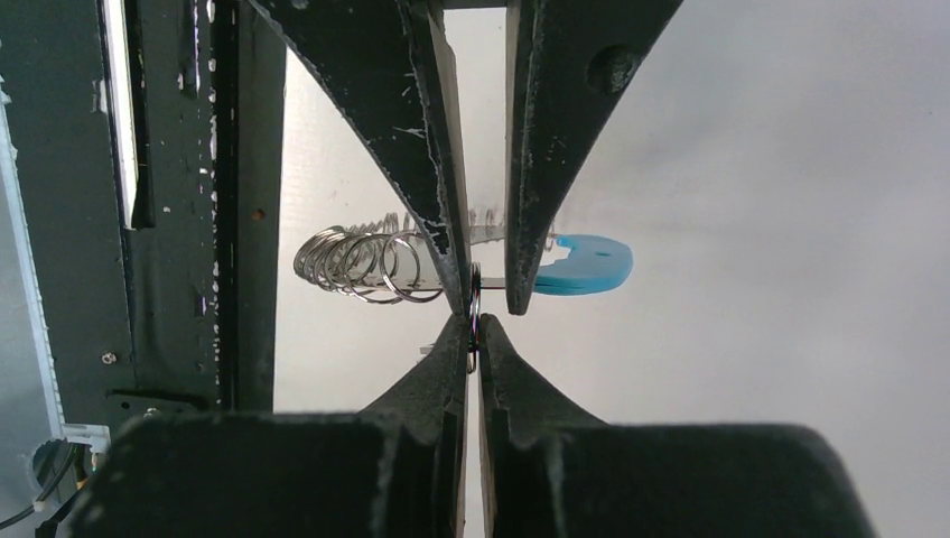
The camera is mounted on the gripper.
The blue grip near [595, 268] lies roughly 1.9 inches from the fingertips.
